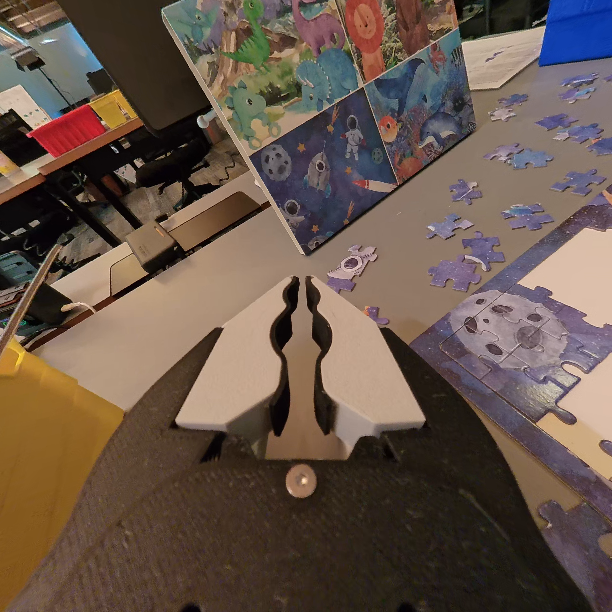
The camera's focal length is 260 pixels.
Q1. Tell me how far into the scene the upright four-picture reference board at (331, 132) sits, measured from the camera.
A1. 10.5 in

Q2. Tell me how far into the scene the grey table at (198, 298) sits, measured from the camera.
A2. 12.0 in

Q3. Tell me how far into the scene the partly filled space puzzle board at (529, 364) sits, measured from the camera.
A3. 6.2 in

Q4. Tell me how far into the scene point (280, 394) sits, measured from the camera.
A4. 2.9 in

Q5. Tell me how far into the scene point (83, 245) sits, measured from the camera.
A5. 102.6 in

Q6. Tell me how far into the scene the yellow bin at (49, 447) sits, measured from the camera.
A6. 6.0 in

